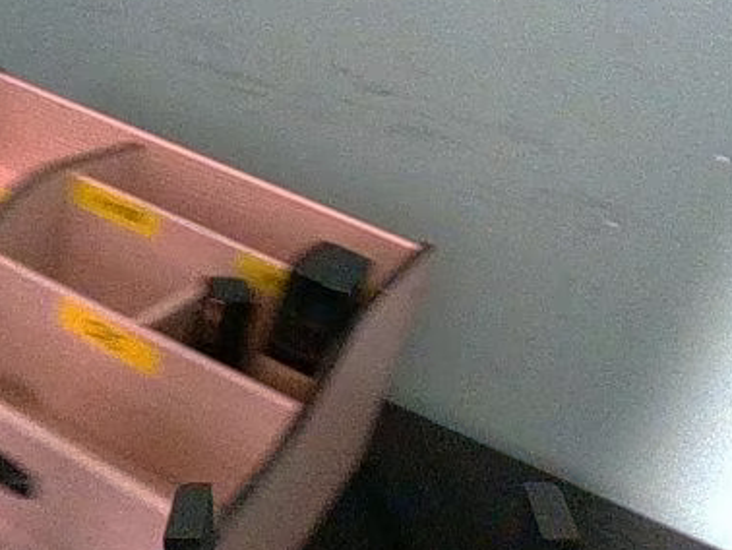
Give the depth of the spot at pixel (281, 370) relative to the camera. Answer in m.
The depth is 0.302 m.
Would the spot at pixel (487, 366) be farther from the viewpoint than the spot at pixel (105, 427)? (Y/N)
Y
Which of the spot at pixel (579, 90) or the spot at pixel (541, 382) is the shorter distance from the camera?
The spot at pixel (579, 90) sits closer.
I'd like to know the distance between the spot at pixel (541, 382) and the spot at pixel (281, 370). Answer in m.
Around 0.223 m, point to point.
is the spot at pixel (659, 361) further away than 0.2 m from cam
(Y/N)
Y
